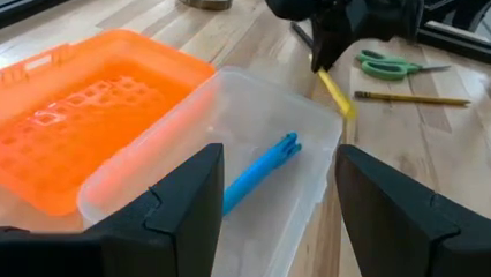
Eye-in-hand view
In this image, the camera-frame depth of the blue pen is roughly 32.7 cm.
